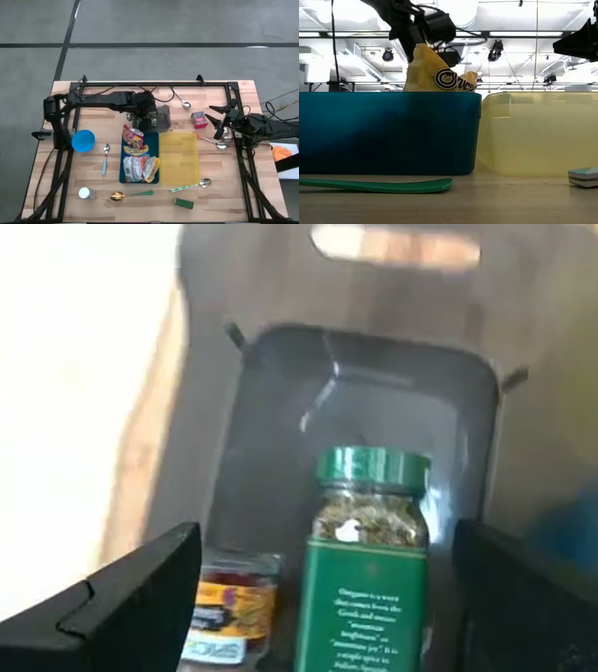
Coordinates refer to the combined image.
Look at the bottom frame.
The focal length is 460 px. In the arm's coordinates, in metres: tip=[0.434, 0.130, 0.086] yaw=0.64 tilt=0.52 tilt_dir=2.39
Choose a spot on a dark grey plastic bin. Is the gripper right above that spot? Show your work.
Dark grey plastic bin: at (396, 357)
Where the gripper would land: (331, 538)
Error right in the image ≈ 0.031 m
Error up in the image ≈ 0.083 m
Image right, in the arm's axes = (cos(yaw), sin(yaw)) = (cos(0.64), sin(0.64)) = (0.802, 0.597)
Image up, in the arm's axes = (-sin(yaw), cos(yaw)) = (-0.597, 0.802)
Move = error right · image right + error up · image up = 0.031 · (0.802, 0.597) + 0.083 · (-0.597, 0.802) = (-0.025, 0.085) m
Target = tip + move = (0.434, 0.130) + (-0.025, 0.085) = (0.409, 0.215) m
Length of the move = √((-0.025)² + 0.085²) = 0.089 m
Lined up (within 0.02 m)? 0.089 ≥ 0.02, so no
